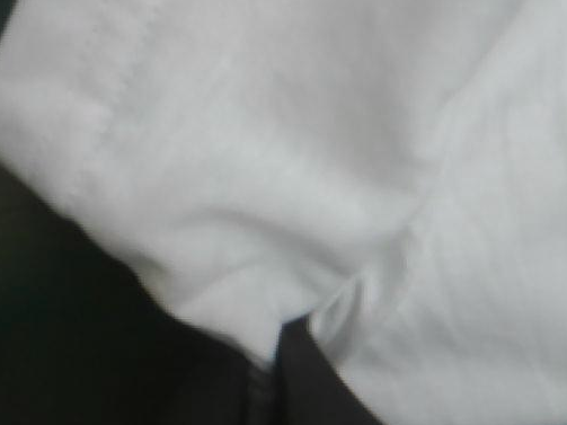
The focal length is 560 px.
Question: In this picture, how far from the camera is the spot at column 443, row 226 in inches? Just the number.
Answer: 4.7

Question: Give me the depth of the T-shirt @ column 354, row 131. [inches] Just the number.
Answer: 4.4

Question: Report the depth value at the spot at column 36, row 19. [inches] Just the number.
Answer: 3.8

